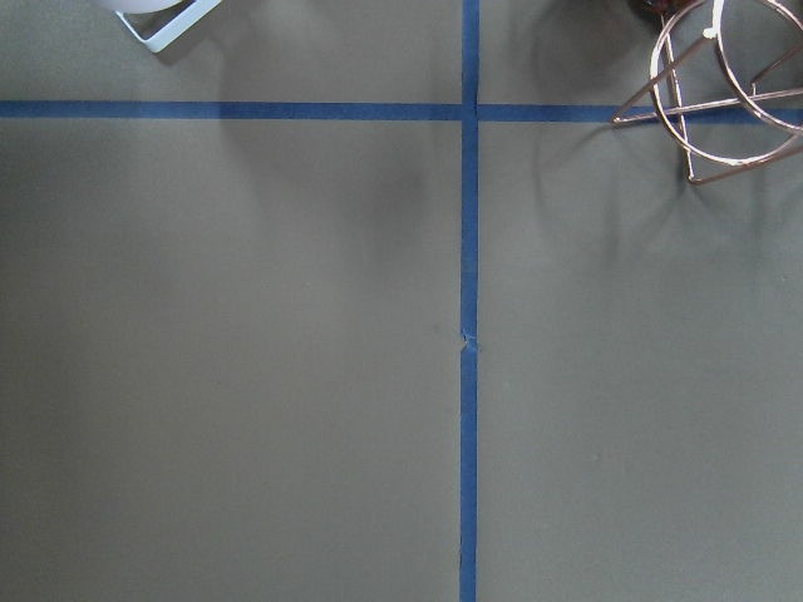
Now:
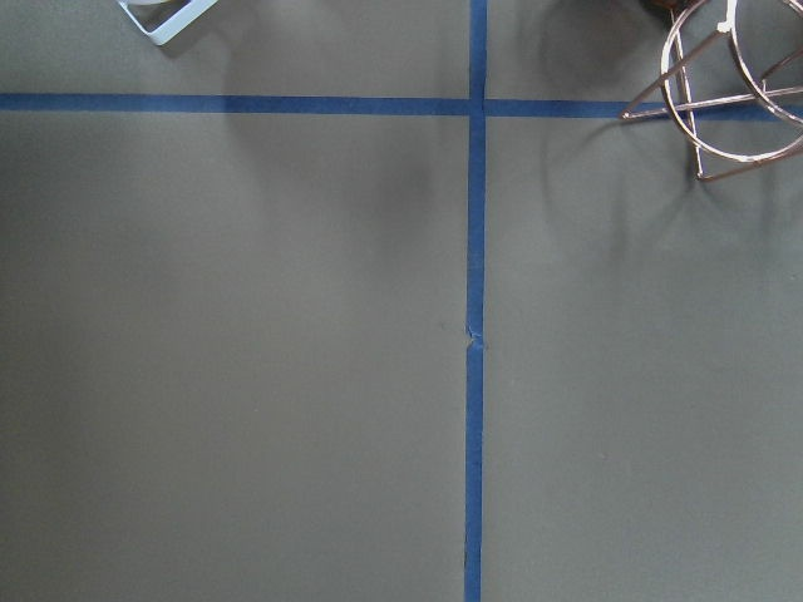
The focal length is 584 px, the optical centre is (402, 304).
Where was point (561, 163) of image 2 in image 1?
[553, 167]
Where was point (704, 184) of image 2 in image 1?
[695, 187]
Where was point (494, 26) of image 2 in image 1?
[487, 32]
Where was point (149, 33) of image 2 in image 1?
[145, 40]
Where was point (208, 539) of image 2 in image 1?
[205, 542]
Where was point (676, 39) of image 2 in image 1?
[666, 43]
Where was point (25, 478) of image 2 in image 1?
[24, 481]
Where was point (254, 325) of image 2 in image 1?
[249, 329]
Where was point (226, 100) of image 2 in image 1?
[222, 107]
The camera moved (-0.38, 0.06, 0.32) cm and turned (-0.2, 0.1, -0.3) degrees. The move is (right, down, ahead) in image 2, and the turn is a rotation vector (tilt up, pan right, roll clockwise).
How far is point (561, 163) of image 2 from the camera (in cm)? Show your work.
In image 1: (553, 167)
Lens distortion: small
With the camera's turn undone = (553, 167) rotated by (0.2, -0.1, 0.3) degrees = (553, 166)
Shift in x = 553 − 561 = -8 px, too small to triangulate
Depth by eye ≈ 34.3 cm
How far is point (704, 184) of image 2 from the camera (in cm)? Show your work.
In image 1: (695, 187)
Lens distortion: small
With the camera's turn undone = (695, 187) rotated by (0.2, -0.1, 0.3) degrees = (695, 187)
Shift in x = 695 − 704 = -9 px, too small to triangulate
Depth by eye ≈ 34.6 cm
